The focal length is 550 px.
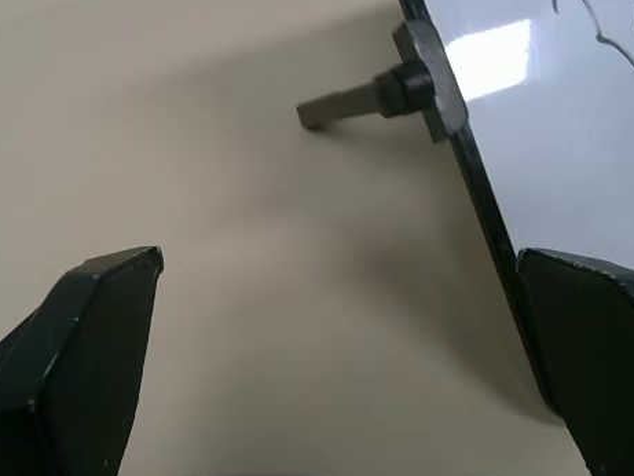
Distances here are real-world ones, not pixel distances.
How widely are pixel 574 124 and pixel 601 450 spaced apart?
107 mm

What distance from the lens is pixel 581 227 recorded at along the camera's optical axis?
0.159 metres

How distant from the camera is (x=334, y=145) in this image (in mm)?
230

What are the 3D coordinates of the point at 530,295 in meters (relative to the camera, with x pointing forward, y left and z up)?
(0.105, -0.041, -0.011)

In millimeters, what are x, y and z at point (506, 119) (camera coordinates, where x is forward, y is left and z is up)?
(154, -54, 34)

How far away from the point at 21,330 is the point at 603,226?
0.154m

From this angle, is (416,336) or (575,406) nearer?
(575,406)

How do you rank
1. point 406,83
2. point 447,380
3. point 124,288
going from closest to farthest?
1. point 124,288
2. point 406,83
3. point 447,380

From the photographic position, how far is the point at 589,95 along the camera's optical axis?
15.9 cm

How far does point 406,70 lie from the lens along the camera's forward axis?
14.3 centimetres

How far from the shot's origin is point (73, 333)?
0.067 m

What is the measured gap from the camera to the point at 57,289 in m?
0.075

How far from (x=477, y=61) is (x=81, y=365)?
0.431ft

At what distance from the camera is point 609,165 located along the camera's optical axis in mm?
161

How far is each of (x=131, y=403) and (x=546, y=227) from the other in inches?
4.82

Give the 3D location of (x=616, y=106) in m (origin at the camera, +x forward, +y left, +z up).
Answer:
(0.161, -0.089, 0.039)

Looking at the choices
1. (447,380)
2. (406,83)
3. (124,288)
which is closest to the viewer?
(124,288)

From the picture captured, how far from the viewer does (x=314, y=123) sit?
0.220 metres

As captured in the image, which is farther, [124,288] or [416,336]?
[416,336]

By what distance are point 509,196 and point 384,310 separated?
6.7 centimetres

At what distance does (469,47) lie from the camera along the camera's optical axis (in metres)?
0.152

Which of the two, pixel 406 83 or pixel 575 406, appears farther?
pixel 406 83

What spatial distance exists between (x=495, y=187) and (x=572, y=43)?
0.163ft
